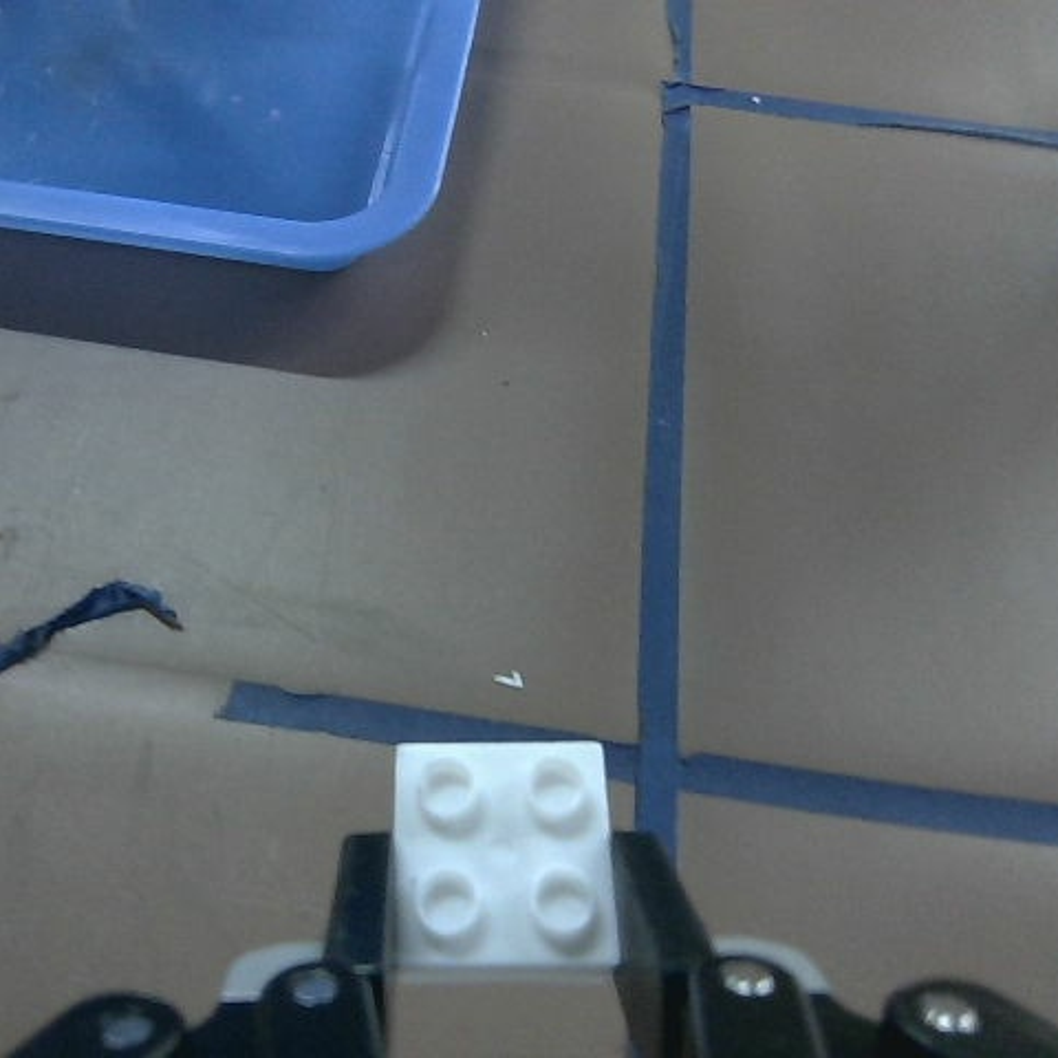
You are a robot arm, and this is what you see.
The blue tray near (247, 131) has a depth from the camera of 34.8cm.
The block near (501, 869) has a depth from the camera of 14.3cm.
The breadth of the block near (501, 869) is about 3.0cm.
